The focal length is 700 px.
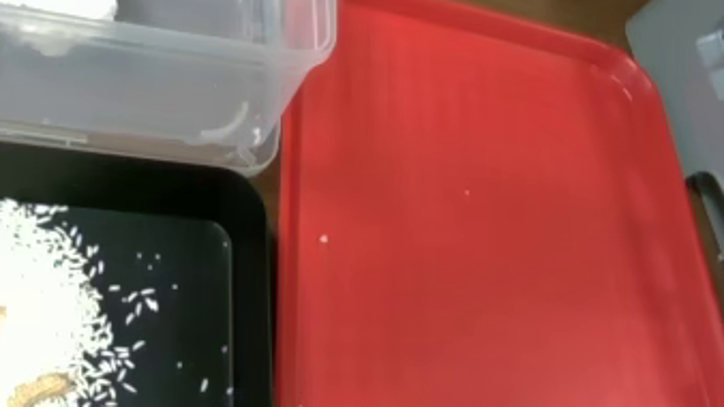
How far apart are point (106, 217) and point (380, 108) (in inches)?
7.50

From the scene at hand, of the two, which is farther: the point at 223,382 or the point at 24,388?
the point at 223,382

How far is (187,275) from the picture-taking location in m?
0.357

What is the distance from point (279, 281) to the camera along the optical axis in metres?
0.368

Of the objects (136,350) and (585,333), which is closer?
(136,350)

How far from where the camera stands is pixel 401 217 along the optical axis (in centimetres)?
42.3

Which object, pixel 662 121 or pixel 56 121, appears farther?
pixel 662 121

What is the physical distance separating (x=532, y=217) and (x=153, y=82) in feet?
0.843

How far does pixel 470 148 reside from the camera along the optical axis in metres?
0.471

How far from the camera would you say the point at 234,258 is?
0.369 metres

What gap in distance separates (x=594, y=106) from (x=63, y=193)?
384 millimetres

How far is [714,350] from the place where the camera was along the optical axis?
0.453m

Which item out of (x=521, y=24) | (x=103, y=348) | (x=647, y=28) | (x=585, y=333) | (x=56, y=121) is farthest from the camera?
(x=647, y=28)

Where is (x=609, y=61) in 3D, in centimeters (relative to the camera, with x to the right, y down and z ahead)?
(19.1, -11.0, 55.9)

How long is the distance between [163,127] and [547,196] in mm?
255

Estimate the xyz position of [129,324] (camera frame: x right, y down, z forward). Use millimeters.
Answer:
(-115, 60, 333)

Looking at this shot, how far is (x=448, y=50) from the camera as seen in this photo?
508 millimetres

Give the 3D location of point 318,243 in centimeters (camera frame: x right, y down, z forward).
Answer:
(-2.6, 2.3, 39.4)

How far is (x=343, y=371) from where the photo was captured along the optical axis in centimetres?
36.3

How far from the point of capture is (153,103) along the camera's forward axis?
35.5cm

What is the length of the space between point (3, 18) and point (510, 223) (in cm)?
31.2

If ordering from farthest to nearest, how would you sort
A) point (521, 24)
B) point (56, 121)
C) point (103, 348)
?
point (521, 24)
point (56, 121)
point (103, 348)

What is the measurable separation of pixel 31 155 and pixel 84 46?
0.063m
